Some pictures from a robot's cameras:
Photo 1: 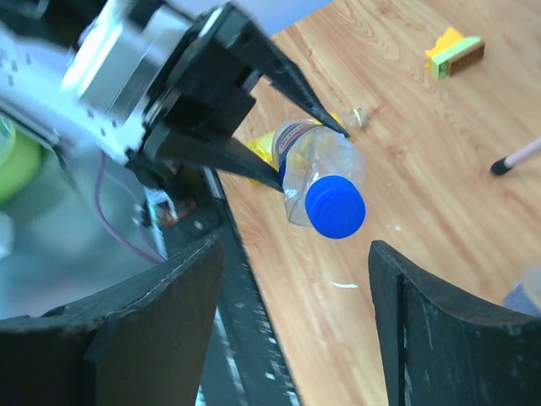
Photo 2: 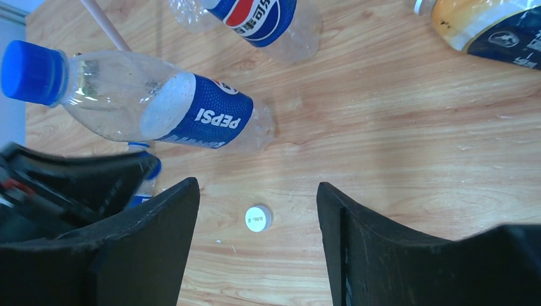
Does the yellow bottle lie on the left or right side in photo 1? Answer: right
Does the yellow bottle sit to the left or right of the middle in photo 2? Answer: right
